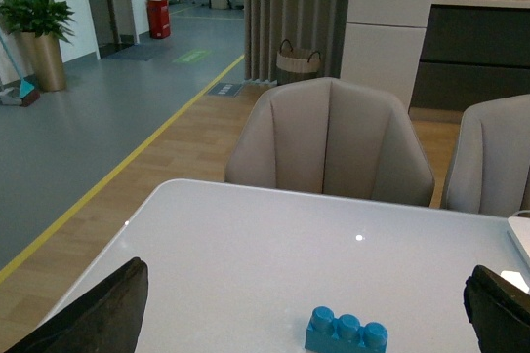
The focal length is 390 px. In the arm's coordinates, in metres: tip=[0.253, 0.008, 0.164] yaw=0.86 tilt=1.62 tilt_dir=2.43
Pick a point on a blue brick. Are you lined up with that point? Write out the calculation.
Blue brick: pixel (346, 338)
Spot straight below the gripper: below the image
Gap right in the image ≈ 0.086 m
Gap up in the image ≈ 0.240 m
Image right, in the arm's axes = (cos(yaw), sin(yaw)) = (cos(0.86), sin(0.86)) = (0.652, 0.758)
Image up, in the arm's axes = (-sin(yaw), cos(yaw)) = (-0.758, 0.652)
Move = gap right × image right + gap up × image up = 0.086 × (0.652, 0.758) + 0.240 × (-0.758, 0.652) = (-0.126, 0.222) m
Goal = tip + move = (0.253, 0.008) + (-0.126, 0.222) = (0.127, 0.230) m
Length of the move = √((-0.126)² + 0.222²) = 0.255 m
Lined up (within 0.02 m)? 0.255 ≥ 0.02, so no
